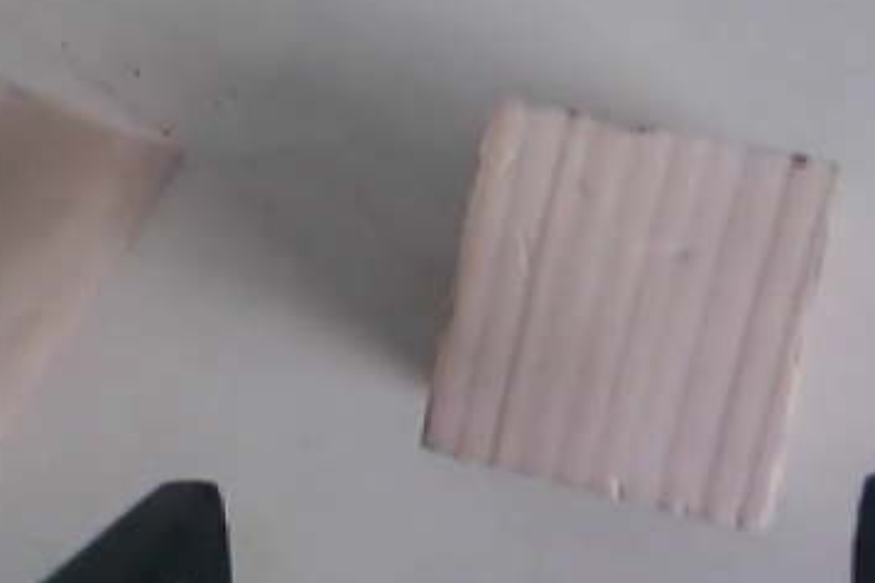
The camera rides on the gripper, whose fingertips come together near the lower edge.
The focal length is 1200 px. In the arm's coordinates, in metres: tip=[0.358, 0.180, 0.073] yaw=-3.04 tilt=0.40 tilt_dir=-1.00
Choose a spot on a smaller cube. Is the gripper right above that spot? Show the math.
Smaller cube: pixel (636, 309)
Going straight down, the gripper lands at: (593, 483)
Gap right in the picture: about 0.004 m
Gap up in the picture: about 0.024 m
Picture right, in the arm's axes = (cos(yaw), sin(yaw)) = (cos(-3.04), sin(-3.04)) = (-0.995, -0.101)
Picture up, in the arm's axes = (-sin(yaw), cos(yaw)) = (0.101, -0.995)
Move = gap right * picture right + gap up * picture up = 0.004 * (-0.995, -0.101) + 0.024 * (0.101, -0.995) = (-0.002, -0.024) m
New position = tip + move = (0.358, 0.180) + (-0.002, -0.024) = (0.356, 0.156) m
Distance to move = sqrt((-0.002)^2 + (-0.024)^2) = 0.024 m
Lined up (within 0.02 m)? 0.024 >= 0.02, so no
